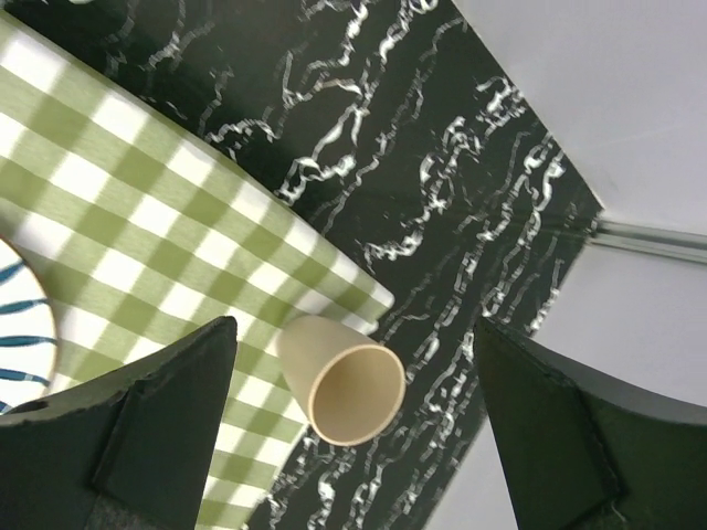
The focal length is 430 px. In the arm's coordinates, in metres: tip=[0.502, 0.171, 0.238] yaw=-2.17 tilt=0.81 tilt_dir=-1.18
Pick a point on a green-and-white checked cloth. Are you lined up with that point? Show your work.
Green-and-white checked cloth: pixel (148, 236)
Spot straight below the gripper: (216, 244)
Gap right in the image ≈ -0.046 m
Gap up in the image ≈ 0.009 m
Image right, in the arm's axes = (cos(yaw), sin(yaw)) = (cos(-2.17), sin(-2.17)) = (-0.564, -0.826)
Image up, in the arm's axes = (-sin(yaw), cos(yaw)) = (0.826, -0.564)
Move = gap right · image right + gap up · image up = -0.046 · (-0.564, -0.826) + 0.009 · (0.826, -0.564) = (0.033, 0.033) m
Goal = tip + move = (0.502, 0.171) + (0.033, 0.033) = (0.535, 0.204) m
Distance to move = √(0.033² + 0.033²) = 0.047 m
Lined up (within 0.02 m)? 0.047 ≥ 0.02, so no
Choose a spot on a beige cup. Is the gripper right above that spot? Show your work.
Beige cup: pixel (345, 378)
Spot straight below the gripper: (216, 244)
Gap right in the image ≈ 0.090 m
Gap up in the image ≈ -0.118 m
Image right, in the arm's axes = (cos(yaw), sin(yaw)) = (cos(-2.17), sin(-2.17)) = (-0.564, -0.826)
Image up, in the arm's axes = (-sin(yaw), cos(yaw)) = (0.826, -0.564)
Move = gap right · image right + gap up · image up = 0.090 · (-0.564, -0.826) + (-0.118) · (0.826, -0.564) = (-0.148, -0.008) m
Goal = tip + move = (0.502, 0.171) + (-0.148, -0.008) = (0.354, 0.163) m
Distance to move = √((-0.148)² + (-0.008)²) = 0.148 m
Lined up (within 0.02 m)? 0.148 ≥ 0.02, so no
